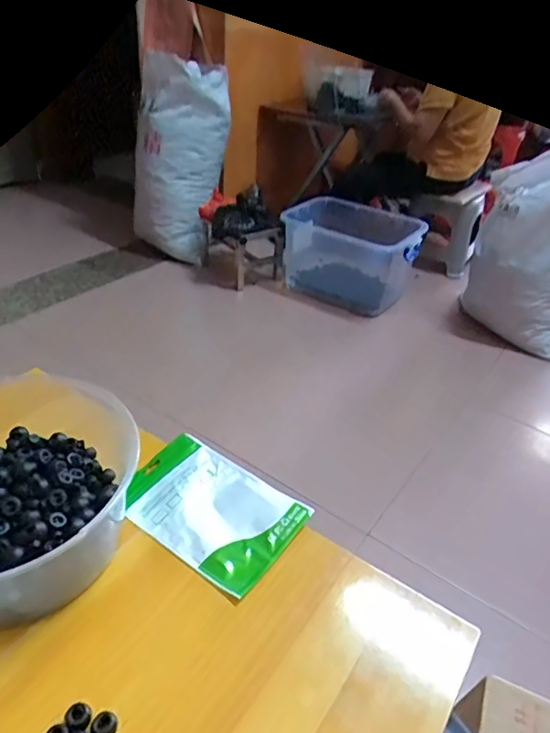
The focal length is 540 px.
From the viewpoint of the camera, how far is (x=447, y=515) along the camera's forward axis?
1747 millimetres

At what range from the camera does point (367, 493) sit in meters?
1.85

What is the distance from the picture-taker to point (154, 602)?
0.45 metres

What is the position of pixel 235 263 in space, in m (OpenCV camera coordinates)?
(-0.129, -0.335, 1.753)

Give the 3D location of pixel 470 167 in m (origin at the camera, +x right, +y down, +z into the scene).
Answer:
(0.493, -0.500, 1.356)

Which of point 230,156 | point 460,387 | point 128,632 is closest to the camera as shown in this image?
point 128,632

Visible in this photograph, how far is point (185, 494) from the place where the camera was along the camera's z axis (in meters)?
0.54

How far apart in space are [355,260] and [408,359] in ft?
1.14

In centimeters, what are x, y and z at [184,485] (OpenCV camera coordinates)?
(-9.2, 12.1, 54.6)

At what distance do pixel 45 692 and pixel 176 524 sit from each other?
0.544 feet

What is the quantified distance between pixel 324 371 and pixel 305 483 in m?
0.41

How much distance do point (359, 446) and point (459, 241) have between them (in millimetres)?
830

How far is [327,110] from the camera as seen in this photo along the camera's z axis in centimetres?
192.0

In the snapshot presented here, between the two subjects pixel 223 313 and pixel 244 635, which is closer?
pixel 244 635

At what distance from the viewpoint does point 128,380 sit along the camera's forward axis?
1851 mm

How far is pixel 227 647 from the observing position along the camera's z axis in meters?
0.43

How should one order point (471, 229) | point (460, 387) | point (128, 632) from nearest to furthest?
1. point (128, 632)
2. point (460, 387)
3. point (471, 229)

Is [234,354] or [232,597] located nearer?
[232,597]

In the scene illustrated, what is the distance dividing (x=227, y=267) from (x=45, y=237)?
0.92 meters

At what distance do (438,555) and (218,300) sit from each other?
1.14 metres

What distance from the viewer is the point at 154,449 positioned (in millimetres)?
592

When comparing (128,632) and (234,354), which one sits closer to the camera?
(128,632)

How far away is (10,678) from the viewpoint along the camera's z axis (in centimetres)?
39.5
